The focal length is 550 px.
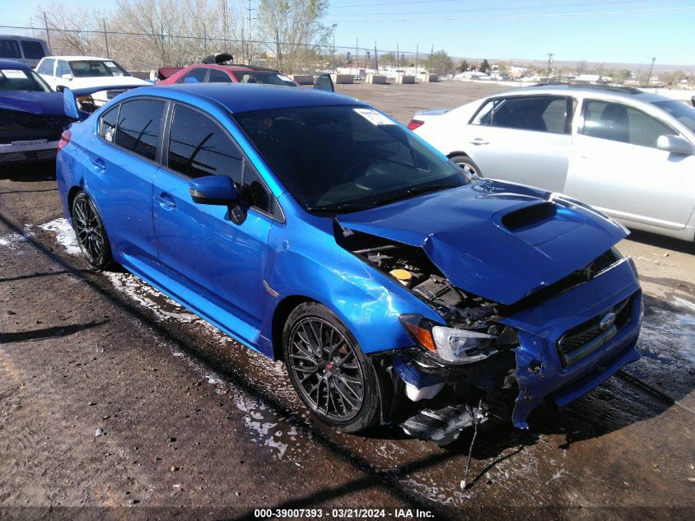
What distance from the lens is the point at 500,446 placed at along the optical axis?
9.64 ft

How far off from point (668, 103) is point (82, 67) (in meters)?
14.4

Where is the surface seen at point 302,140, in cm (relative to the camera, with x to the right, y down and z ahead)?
(-29, -77, 355)

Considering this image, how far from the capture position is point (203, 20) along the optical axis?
34476 millimetres

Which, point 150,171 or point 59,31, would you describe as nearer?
point 150,171

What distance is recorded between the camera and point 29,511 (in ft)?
7.98

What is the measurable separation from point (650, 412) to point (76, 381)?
346 centimetres

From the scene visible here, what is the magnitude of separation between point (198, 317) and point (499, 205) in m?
2.41

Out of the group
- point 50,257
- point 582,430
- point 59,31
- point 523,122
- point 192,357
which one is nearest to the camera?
point 582,430

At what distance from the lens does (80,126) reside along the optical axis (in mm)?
5104

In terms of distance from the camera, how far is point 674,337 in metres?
4.14

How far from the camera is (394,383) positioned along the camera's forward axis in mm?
2646

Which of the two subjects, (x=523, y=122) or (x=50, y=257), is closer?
(x=50, y=257)

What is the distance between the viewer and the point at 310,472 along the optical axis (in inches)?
107

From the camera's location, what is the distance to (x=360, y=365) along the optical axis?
2727 millimetres

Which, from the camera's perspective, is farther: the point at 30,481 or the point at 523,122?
the point at 523,122

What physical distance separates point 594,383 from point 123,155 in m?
3.63

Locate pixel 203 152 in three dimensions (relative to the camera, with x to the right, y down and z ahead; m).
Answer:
(-0.94, -0.70, 3.61)

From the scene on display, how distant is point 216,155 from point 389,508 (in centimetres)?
230

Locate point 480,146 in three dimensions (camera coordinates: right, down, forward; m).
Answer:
(1.66, -1.43, 6.89)

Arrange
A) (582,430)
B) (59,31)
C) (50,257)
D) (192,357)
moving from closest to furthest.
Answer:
(582,430)
(192,357)
(50,257)
(59,31)

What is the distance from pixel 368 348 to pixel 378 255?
537 millimetres

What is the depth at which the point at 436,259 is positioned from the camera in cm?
261
